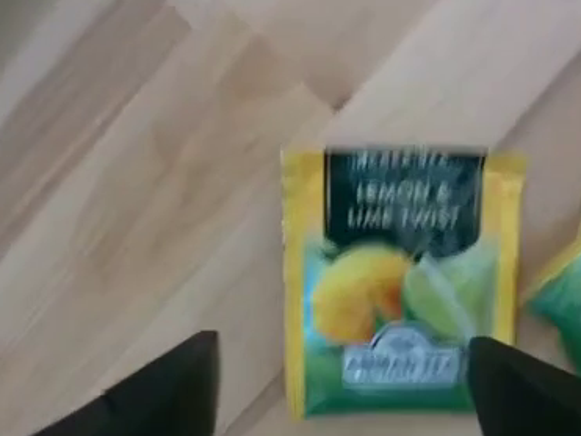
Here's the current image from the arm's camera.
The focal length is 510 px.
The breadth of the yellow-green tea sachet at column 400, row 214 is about 6.4 centimetres.
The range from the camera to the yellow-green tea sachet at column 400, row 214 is 14.0 centimetres.
